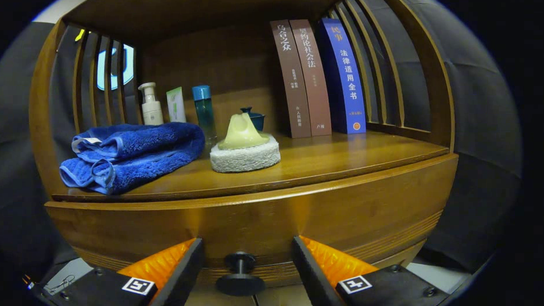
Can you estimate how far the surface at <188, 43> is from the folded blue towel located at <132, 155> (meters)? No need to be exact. About 0.43 meters.
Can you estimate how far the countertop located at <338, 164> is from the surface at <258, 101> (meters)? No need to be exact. About 0.35 meters.
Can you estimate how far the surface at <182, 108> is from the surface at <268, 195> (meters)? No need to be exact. About 0.33 meters.
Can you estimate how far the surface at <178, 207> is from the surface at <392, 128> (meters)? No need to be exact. About 0.33 meters.
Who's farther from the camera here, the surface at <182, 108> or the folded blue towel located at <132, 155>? The surface at <182, 108>.
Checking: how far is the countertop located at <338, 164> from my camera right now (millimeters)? About 168 millimeters.
